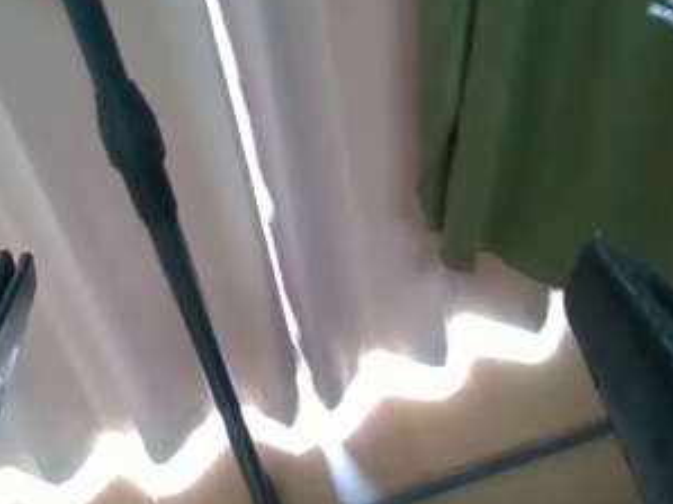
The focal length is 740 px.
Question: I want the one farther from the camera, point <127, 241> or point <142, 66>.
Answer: Point <127, 241>.

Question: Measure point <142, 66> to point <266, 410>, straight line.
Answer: 53.2cm.

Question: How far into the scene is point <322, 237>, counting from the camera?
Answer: 80.6cm.

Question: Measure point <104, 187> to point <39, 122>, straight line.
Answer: 9.2cm.

